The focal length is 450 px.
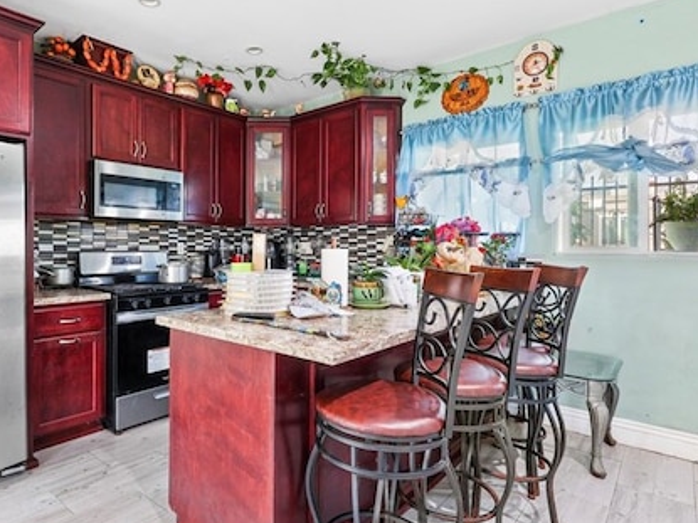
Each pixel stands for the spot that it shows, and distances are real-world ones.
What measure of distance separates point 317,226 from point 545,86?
210cm

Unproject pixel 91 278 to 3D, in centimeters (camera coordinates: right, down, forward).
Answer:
(-201, 13, 325)

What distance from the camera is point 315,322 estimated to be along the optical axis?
5.37 ft

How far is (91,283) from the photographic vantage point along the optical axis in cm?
319

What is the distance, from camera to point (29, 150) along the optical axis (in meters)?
2.16

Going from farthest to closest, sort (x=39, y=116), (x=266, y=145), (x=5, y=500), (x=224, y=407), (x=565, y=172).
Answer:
1. (x=266, y=145)
2. (x=565, y=172)
3. (x=39, y=116)
4. (x=5, y=500)
5. (x=224, y=407)

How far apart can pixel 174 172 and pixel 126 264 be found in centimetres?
86

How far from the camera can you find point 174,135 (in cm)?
354

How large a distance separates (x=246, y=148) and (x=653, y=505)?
373cm

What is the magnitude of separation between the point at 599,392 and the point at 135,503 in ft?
8.23

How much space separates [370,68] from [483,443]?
9.43ft

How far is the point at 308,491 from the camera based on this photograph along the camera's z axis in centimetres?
145

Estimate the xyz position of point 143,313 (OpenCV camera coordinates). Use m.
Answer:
(-1.38, 0.35, 2.85)

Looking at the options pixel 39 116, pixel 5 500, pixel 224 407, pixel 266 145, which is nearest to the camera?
pixel 224 407

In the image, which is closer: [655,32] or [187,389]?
[187,389]

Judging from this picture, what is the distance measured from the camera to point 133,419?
284 cm

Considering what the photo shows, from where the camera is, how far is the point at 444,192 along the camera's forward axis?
3651mm

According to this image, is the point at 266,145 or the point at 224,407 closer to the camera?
the point at 224,407

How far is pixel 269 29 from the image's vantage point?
9.88ft

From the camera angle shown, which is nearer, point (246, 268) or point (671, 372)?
point (246, 268)

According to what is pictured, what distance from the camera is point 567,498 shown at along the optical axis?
244 centimetres

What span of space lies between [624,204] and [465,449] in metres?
2.10

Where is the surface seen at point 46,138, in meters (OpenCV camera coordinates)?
(-2.04, -0.83, 2.73)
